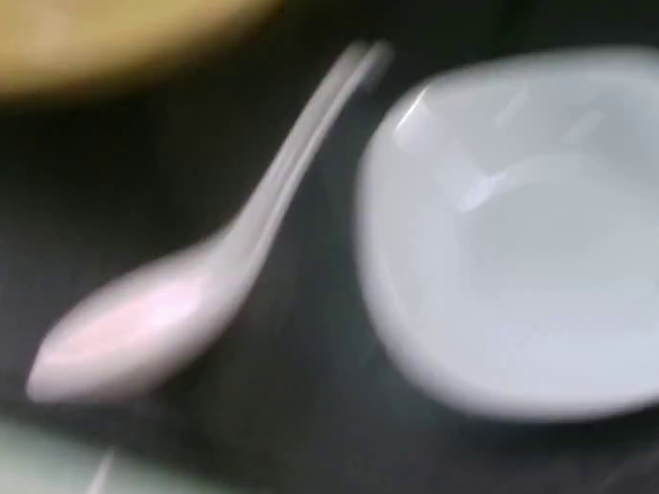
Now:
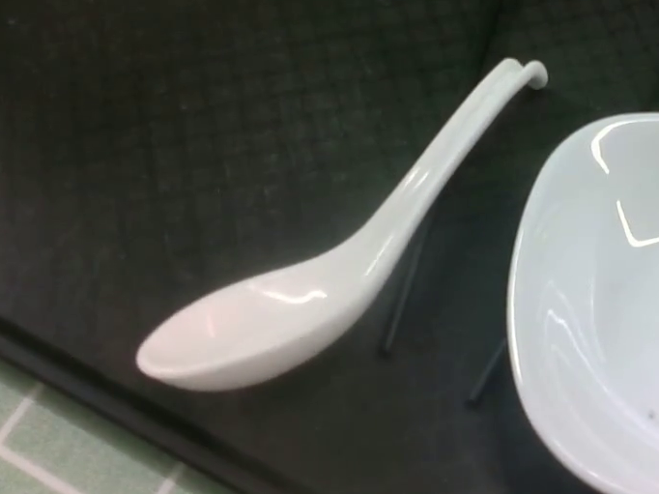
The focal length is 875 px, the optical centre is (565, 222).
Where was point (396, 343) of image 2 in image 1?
[288, 319]
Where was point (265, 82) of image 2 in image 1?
[122, 99]
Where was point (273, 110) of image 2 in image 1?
[135, 124]
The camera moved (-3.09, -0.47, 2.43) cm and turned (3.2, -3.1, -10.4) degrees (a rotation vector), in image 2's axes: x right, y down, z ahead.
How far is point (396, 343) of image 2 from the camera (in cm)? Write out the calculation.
Match in image 1: (288, 319)
Lens distortion: small
Without the rotation = (288, 319) rotated by (-3.2, 3.1, 10.4) degrees = (320, 320)
Disparity in x = 320 - 396 = -76 px
Pixels from centre = 320 - 565 = -245 px
Depth = (focal length * move right - pixels from centre * move ahead) / disparity = (875 * (-3.09) - (-245) * 2.43) / (-76) = (-2703.75 - (-595.35)) / (-76) = -2108.4 / (-76) = 27.7 cm
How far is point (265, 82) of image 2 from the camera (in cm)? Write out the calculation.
Match in image 1: (122, 99)
Lens distortion: small
Without the rotation = (122, 99) rotated by (-3.2, 3.1, 10.4) degrees = (207, 80)
Disparity in x = 207 - 265 = -58 px
Pixels from centre = 207 - 565 = -358 px
Depth = (focal length * move right - pixels from centre * move ahead) / disparity = (875 * (-3.09) - (-358) * 2.43) / (-58) = (-2703.75 - (-869.94)) / (-58) = -1833.81 / (-58) = 31.6 cm
